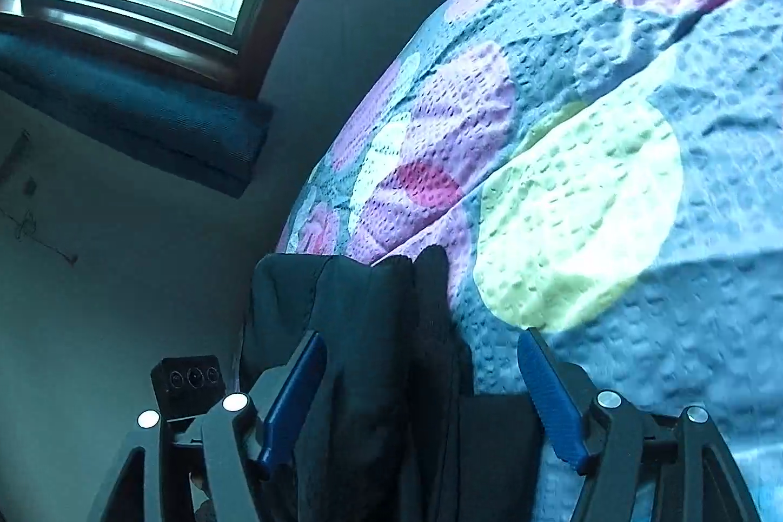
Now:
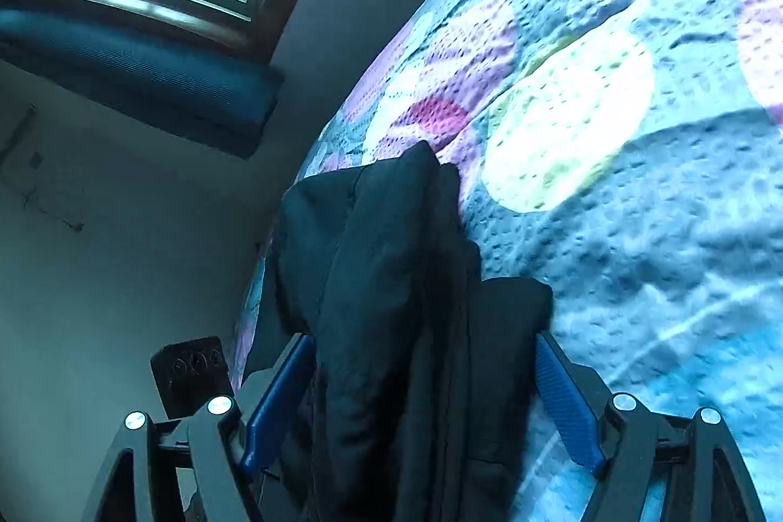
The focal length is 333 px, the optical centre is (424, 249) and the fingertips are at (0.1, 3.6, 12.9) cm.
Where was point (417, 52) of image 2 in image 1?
[404, 101]
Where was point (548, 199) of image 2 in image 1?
[548, 321]
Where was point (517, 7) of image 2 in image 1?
[514, 60]
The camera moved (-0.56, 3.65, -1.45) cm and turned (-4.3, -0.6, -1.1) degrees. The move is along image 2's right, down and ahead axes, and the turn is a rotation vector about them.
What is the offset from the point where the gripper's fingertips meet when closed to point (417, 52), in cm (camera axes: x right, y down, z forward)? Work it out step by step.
Match in image 1: (404, 101)
Lens distortion: too large to triangulate
Depth by eye ~ 27.7 cm
Right of the camera ~ -0.7 cm
Down from the camera ~ -18.8 cm
Offset = (right, down, depth) - fingertips = (-0.7, -18.8, 27.7) - (0.1, 3.6, 12.9) = (-0.8, -22.4, 14.8) cm
Between the fingers? no
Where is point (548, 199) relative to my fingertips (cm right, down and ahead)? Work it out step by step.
Match in image 1: (548, 321)
Lens distortion: small
Without the rotation = (548, 321) rotated by (4.3, 0.6, 1.1) degrees = (549, 298)
Parallax in y = 298 - 199 = 99 px
Pixels from centre = 298 - 249 = 49 px
Depth = (focal length * move down - pixels from centre * move ahead) / parallax = (333 * 3.65 - 49 * (-1.45)) / 99 = (1215.45 - (-71.05)) / 99 = 1286.5 / 99 = 13.0 cm
Right of the camera ~ 5.1 cm
Down from the camera ~ -2.1 cm
Offset = (right, down, depth) - fingertips = (5.1, -2.1, 13.0) - (0.1, 3.6, 12.9) = (5.0, -5.7, 0.1) cm
Between the fingers? no
